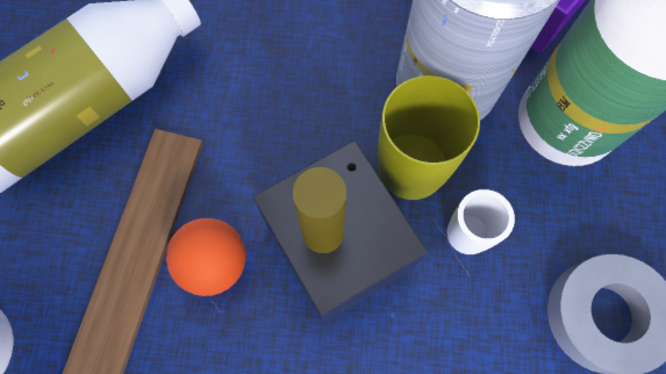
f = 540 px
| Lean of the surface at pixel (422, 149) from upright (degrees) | 90° |
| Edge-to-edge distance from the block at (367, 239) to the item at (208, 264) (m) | 0.016 metres |
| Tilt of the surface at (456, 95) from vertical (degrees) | 0° |
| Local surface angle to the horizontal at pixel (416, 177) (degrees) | 89° |
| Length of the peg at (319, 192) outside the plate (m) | 0.067 metres |
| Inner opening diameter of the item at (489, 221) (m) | 0.024 metres |
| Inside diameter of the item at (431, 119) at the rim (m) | 0.046 metres |
